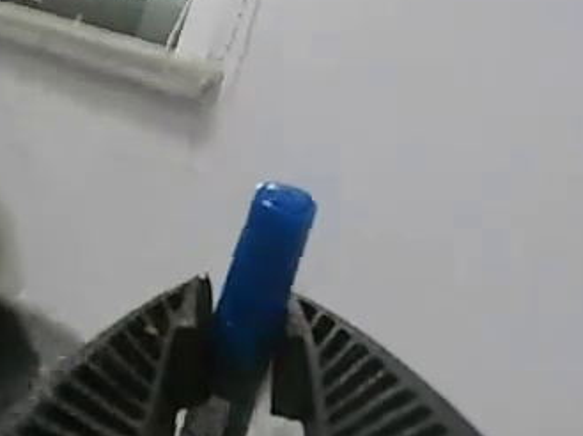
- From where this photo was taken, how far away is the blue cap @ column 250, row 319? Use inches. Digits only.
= 4.7
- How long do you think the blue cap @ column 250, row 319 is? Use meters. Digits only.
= 0.028
